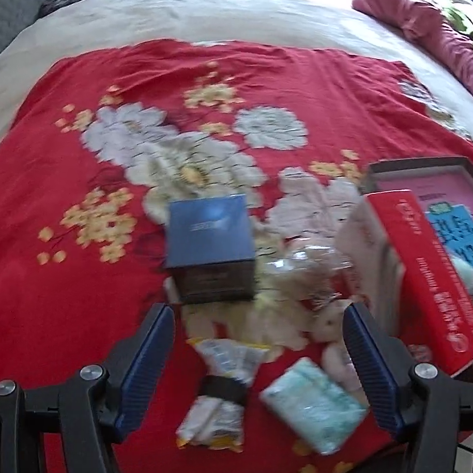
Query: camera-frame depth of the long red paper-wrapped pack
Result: 24.0cm or so.
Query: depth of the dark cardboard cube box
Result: 26.0cm or so.
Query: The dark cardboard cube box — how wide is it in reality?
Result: 7.5cm, roughly.
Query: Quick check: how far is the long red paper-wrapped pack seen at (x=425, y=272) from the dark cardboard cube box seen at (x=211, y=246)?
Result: About 18.2cm.
